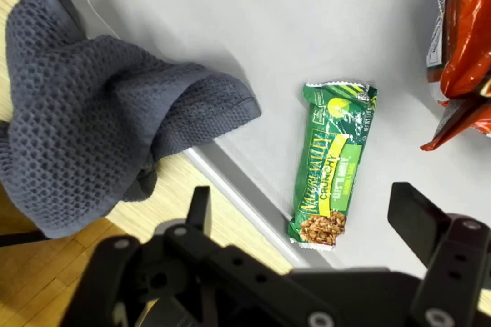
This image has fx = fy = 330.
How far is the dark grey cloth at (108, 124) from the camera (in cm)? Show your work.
Actual size ≈ 13.2 cm
Edge pixels: (59, 236), (141, 49)
Size in pixels = sqrt((141 - 59)^2 + (236 - 49)^2) = 204 px
Distance from the camera = focal length * actual size / size in pixels = 330 * 13.2 / 204 = 21.4 cm
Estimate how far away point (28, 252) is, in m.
1.253
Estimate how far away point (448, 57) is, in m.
0.177
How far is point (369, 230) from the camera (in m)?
0.281
